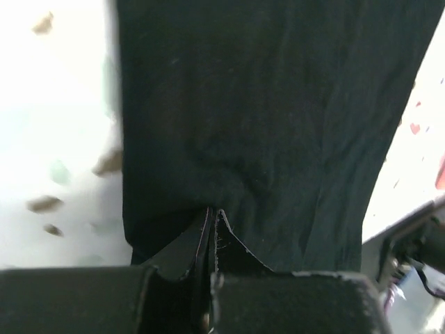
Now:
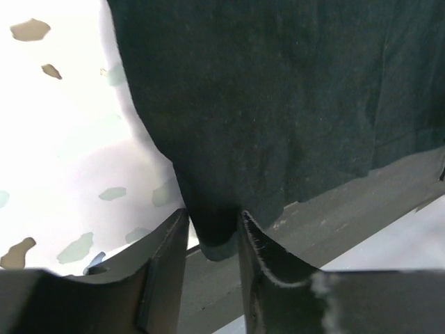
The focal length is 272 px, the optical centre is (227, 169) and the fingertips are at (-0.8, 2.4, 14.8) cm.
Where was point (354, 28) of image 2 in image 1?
[298, 180]
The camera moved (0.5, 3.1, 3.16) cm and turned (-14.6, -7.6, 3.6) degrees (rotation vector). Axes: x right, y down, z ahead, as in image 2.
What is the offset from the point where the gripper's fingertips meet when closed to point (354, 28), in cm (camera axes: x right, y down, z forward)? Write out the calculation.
In image 1: (298, 180)
Lens distortion: small
Without the rotation = (298, 180) rotated by (14.6, 7.6, -3.6) degrees = (339, 103)
Parallax in y = 103 − 28 = 75 px
Pixels from centre = 103 − 169 = -66 px
Depth = (focal length × move down − pixels from centre × move ahead) / parallax = (272 × 3.1 − (-66) × 3.16) / 75 = (843.2 − (-208.56)) / 75 = 1051.76 / 75 = 14.0 cm
Right of the camera = (x − centre x) × depth / focal length = (354 − 227) × 14.0 / 272 = 6.5 cm
Down from the camera = (y − centre y) × depth / focal length = (28 − 169) × 14.0 / 272 = -7.3 cm
Offset = (right, down, depth) − fingertips = (6.5, -7.3, 14.0) − (-0.8, 2.4, 14.8) = (7.3, -9.7, -0.8) cm
Is that point where the fingertips would close? no
